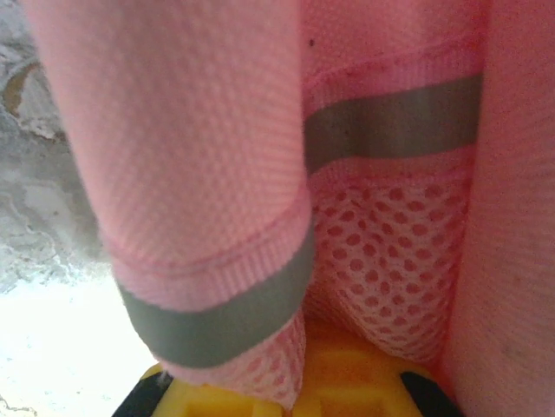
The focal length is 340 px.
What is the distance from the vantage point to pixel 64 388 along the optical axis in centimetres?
10.6

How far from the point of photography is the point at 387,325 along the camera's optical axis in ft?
0.220

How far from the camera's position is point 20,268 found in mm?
88

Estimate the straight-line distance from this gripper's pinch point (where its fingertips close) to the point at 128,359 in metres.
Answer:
0.060

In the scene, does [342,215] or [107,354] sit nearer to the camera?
[342,215]

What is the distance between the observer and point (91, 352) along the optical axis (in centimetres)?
10.7

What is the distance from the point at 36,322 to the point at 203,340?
7.6 cm

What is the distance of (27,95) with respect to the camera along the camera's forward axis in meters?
0.077

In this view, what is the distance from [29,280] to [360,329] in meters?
0.086

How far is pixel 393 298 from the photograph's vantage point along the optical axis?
66mm

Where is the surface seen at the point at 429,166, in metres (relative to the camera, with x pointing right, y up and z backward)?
(0.028, 0.008, -0.062)

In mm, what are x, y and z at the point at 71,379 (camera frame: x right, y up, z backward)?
(-64, -54, -106)

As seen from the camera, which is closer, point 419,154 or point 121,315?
point 419,154

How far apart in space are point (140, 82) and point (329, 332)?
5.8cm

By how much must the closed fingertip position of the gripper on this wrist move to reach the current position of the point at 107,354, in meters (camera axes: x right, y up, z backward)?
(-0.057, -0.013, -0.018)

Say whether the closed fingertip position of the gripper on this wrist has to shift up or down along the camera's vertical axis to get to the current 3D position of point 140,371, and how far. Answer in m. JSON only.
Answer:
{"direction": "down", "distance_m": 0.023}

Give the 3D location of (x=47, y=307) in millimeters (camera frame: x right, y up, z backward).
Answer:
(-64, -28, -95)

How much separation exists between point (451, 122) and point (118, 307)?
105 millimetres

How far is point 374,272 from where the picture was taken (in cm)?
6.8

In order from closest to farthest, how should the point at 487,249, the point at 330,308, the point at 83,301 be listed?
the point at 487,249 < the point at 330,308 < the point at 83,301

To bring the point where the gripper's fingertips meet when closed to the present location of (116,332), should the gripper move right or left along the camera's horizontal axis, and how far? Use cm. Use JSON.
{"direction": "left", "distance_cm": 5.4}

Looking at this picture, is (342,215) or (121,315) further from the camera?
(121,315)

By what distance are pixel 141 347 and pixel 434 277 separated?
0.100 meters

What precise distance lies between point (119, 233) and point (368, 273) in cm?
4.7

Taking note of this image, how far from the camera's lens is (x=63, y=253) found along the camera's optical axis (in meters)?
0.093

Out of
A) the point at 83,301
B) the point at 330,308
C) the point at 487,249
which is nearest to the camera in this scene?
the point at 487,249

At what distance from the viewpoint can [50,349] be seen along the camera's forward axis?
0.099 m
